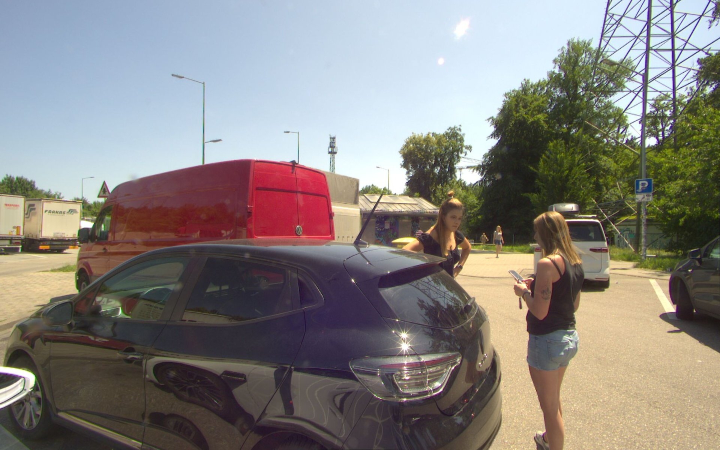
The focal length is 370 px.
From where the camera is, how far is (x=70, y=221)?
28576mm

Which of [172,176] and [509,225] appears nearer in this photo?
[172,176]

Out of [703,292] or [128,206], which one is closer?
[703,292]

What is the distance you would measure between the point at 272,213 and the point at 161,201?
2.43 m

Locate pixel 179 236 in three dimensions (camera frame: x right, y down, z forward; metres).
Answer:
(-2.86, 0.06, 5.79)

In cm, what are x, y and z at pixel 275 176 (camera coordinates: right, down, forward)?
(-122, -76, 526)

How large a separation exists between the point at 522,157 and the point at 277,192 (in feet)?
176

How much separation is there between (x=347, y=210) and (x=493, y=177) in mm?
49888

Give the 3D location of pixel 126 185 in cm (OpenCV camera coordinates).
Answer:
(-460, -88, 724)

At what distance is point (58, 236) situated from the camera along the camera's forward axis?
1104 inches

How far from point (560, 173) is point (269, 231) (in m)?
32.4

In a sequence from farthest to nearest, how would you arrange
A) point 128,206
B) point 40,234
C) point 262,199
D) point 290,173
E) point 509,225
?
point 509,225
point 40,234
point 128,206
point 290,173
point 262,199

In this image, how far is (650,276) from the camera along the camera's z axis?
12.9 m

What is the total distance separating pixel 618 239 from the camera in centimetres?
3860

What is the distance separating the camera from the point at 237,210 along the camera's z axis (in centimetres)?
498

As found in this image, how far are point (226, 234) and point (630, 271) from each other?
1586 centimetres

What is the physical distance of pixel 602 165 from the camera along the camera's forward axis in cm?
4787

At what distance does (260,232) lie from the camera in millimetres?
5008

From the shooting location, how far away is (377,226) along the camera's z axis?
1160 inches

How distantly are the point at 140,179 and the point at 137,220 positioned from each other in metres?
0.77

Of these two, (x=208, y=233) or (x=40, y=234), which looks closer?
(x=208, y=233)

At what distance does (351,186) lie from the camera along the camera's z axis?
30.7 feet

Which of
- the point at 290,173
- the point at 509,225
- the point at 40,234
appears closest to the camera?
the point at 290,173
